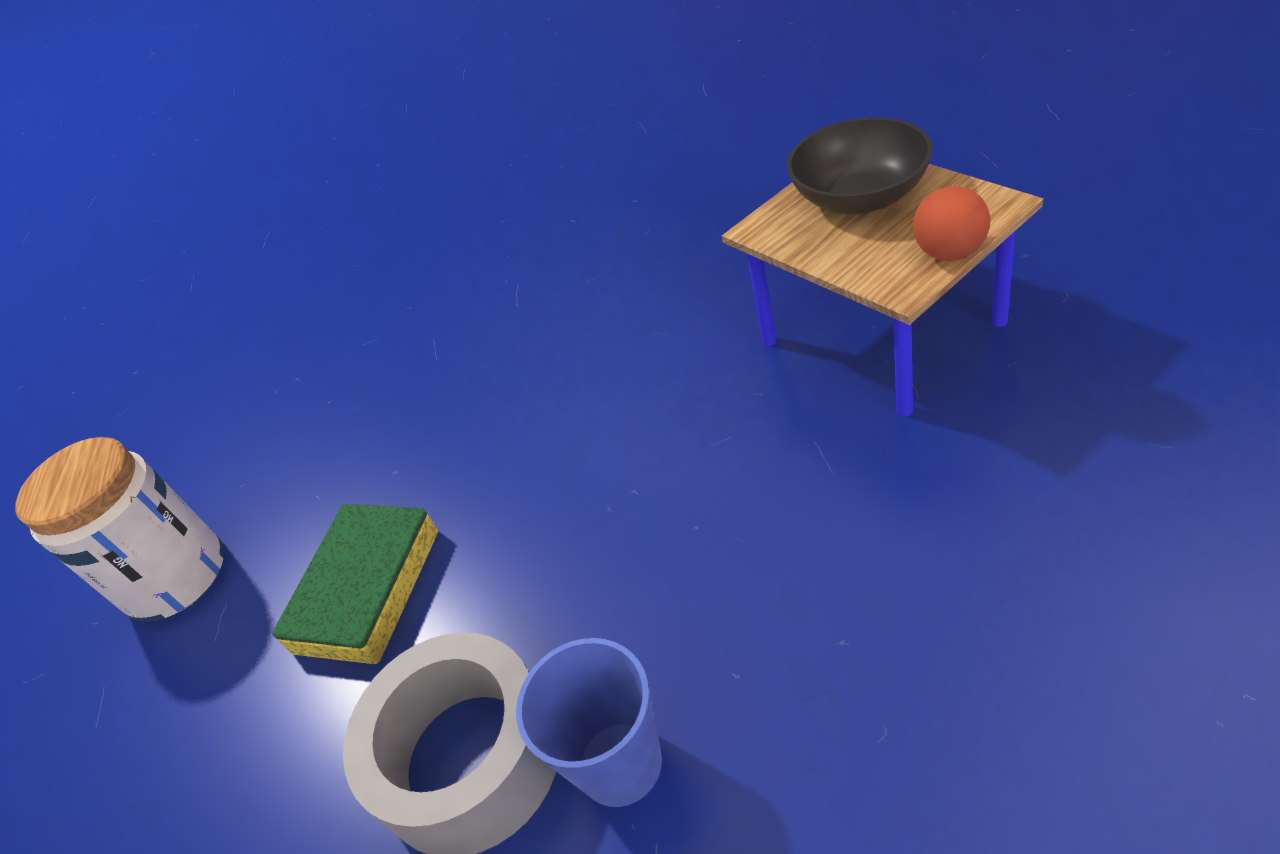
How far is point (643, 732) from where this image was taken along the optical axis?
43.7 cm

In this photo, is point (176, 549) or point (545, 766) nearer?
point (545, 766)

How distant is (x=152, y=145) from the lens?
1280mm

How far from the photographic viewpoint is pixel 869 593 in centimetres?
53.6

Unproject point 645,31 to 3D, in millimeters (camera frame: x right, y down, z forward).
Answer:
(7, -511, 1156)

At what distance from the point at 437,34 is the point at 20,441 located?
2.651 feet

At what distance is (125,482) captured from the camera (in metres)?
0.591

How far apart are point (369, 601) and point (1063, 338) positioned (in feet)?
1.682

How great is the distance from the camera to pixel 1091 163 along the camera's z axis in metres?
0.764

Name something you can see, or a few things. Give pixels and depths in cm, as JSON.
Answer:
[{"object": "sponge", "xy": [357, 583], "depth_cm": 59.7}]

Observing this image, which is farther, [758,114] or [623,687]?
[758,114]

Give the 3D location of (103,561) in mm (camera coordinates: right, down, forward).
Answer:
(-357, 90, 595)

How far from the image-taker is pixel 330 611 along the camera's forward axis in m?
0.586

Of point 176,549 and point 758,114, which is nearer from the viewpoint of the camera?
point 176,549

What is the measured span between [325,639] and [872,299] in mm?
407

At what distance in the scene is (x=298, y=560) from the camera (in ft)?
2.173

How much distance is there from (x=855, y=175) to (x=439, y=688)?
1.466 feet

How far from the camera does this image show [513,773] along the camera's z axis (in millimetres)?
463
